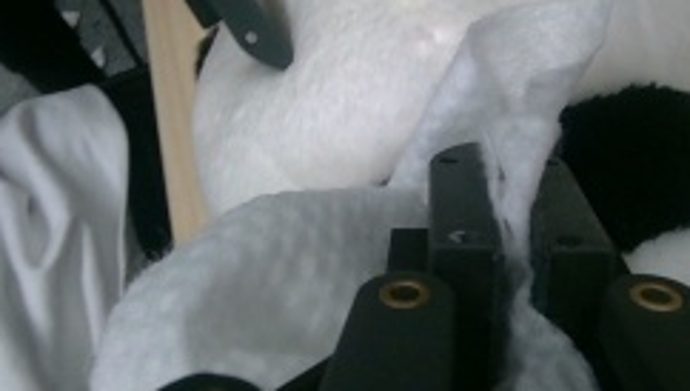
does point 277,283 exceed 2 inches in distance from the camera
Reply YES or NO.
YES.
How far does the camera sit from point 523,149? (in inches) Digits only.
3.7
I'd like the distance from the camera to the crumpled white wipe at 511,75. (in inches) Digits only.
4.2
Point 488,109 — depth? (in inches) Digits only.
4.2
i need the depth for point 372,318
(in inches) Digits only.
2.7
